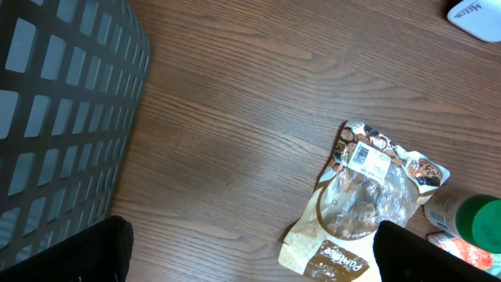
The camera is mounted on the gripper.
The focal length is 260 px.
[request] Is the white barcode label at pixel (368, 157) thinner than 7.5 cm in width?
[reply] Yes.
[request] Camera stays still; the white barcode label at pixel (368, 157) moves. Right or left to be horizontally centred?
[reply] Left.
